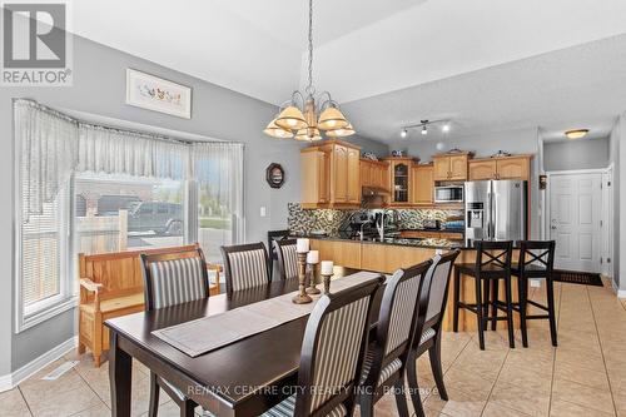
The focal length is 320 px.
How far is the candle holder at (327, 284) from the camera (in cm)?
193.3
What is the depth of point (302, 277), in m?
1.95
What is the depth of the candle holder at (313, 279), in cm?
217.7
